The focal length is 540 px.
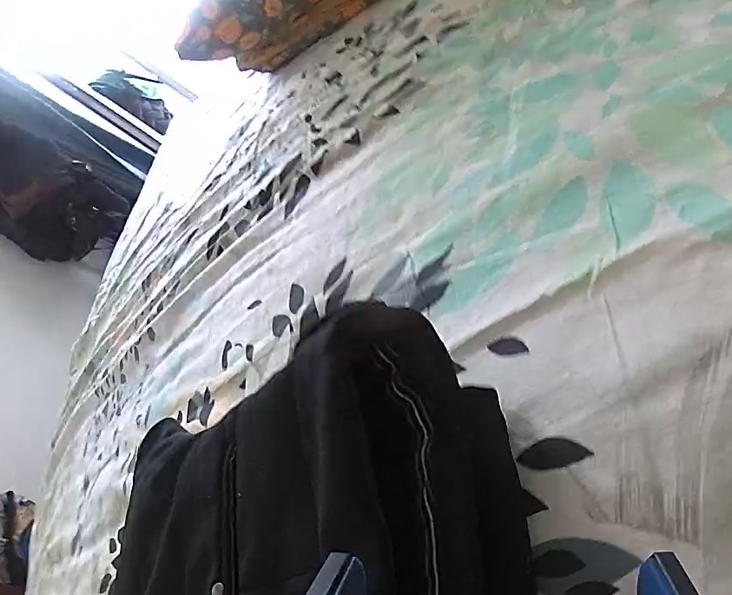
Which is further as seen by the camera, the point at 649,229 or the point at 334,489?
the point at 649,229

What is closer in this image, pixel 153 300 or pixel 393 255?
pixel 393 255

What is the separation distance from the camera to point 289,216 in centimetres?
52.4

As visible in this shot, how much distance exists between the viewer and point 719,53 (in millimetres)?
244

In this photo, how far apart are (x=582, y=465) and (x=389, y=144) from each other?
36.0cm

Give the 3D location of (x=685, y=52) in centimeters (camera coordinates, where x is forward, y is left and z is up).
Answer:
(26.5, -18.0, 16.6)

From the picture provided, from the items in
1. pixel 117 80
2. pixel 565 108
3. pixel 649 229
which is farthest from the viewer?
pixel 117 80

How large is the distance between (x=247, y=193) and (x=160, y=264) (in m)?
0.235

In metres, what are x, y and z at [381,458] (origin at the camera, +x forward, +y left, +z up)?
(0.164, -0.004, -0.050)

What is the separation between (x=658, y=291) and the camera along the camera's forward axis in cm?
18.9

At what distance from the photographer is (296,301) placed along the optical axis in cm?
40.7

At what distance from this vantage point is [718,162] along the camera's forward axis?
0.666ft

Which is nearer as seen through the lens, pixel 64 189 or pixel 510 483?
pixel 510 483

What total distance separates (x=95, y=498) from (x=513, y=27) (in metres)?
0.673

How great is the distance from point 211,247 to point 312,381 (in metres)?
0.497

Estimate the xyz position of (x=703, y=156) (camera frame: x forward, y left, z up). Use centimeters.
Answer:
(21.1, -15.2, 7.6)

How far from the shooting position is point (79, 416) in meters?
0.809

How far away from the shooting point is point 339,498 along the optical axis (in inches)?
6.09

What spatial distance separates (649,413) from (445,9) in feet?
2.021

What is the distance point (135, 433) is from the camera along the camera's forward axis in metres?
0.536

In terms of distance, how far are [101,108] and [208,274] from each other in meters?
2.750

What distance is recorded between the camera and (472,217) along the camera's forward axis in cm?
31.2

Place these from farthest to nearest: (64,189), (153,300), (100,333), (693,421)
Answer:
1. (64,189)
2. (100,333)
3. (153,300)
4. (693,421)
